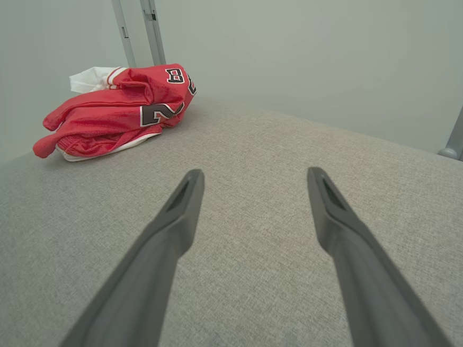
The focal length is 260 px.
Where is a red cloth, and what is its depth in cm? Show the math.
Pixel: (103, 118)
Opposite edges: (36, 142), (191, 82)
Size in the image = sqrt((191 - 36)^2 + (142 - 82)^2) = 166 px
Real size: about 22.5 cm
Distance from the camera = focal length * real size / size in the image = 260 * 22.5 / 166 = 35.2 cm
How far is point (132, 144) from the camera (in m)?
0.375
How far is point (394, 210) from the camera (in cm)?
24.7
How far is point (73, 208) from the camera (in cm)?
28.2
